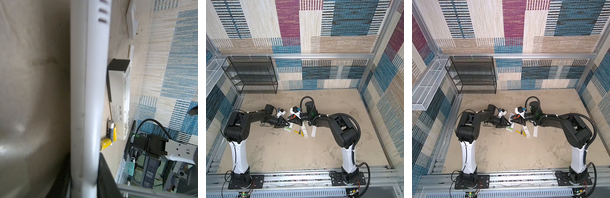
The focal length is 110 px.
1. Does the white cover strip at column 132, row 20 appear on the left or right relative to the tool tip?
right
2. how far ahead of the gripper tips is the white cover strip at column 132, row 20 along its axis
about 14.5 cm
